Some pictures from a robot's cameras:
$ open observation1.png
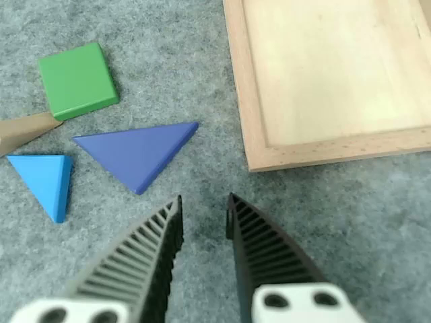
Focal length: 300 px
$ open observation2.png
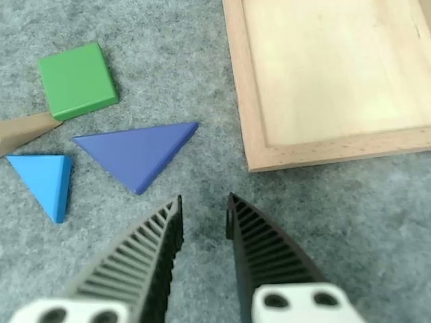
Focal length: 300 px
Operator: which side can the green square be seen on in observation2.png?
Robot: Left.
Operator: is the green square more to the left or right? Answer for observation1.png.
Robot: Left.
